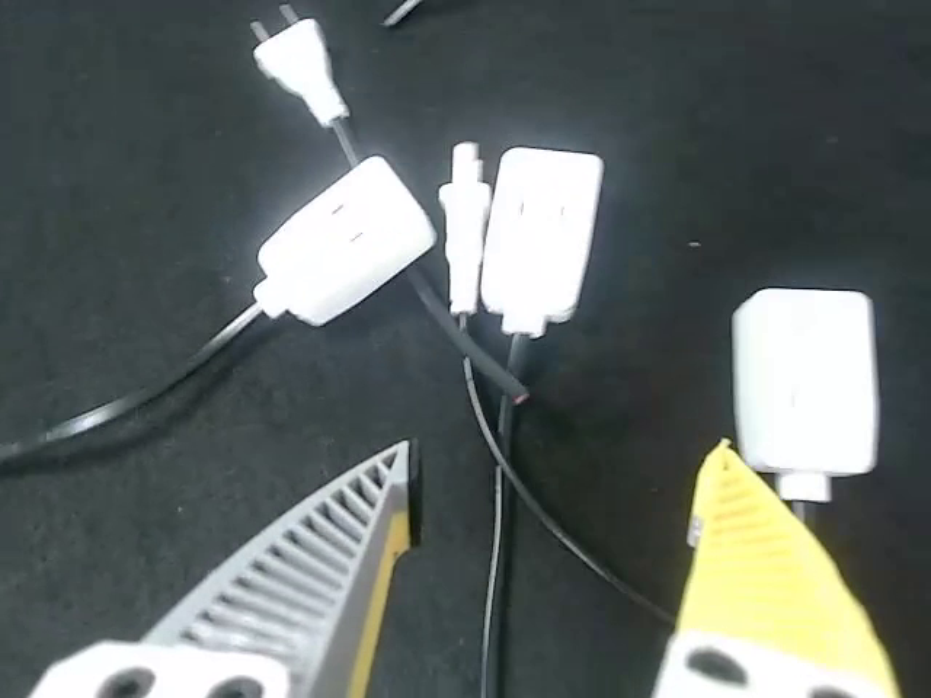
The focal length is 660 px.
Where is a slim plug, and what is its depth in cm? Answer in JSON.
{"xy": [466, 218], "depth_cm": 19.5}
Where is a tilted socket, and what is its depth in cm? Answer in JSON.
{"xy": [348, 242], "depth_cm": 19.3}
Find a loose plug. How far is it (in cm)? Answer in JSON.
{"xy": [297, 60], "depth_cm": 21.4}
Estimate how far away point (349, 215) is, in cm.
19.1
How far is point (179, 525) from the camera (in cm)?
19.7
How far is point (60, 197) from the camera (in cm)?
22.6
